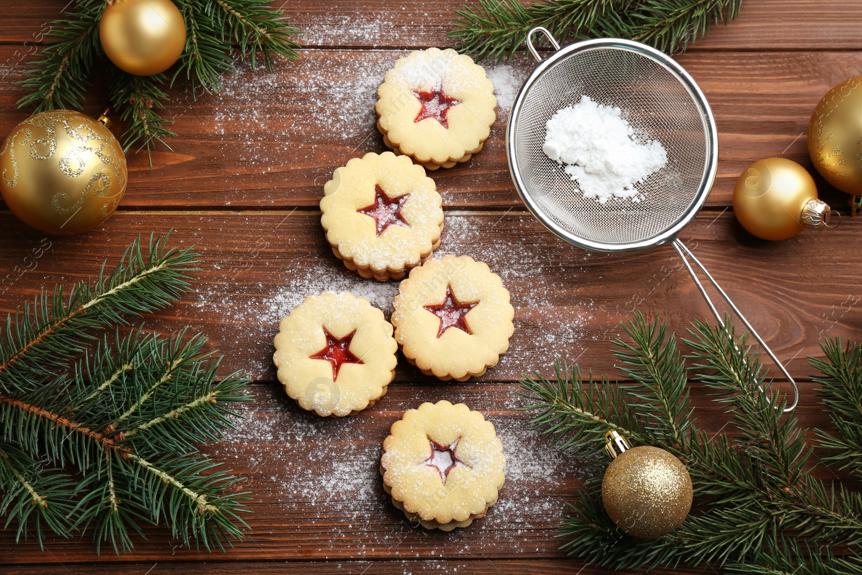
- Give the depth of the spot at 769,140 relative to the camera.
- 427 millimeters
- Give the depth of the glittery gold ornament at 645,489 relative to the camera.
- 337 millimeters
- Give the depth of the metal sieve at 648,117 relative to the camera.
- 418 millimeters
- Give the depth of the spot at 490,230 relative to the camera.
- 415 millimeters
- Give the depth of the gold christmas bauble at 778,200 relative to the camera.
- 392 millimeters
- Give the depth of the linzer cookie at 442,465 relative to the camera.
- 385 millimeters
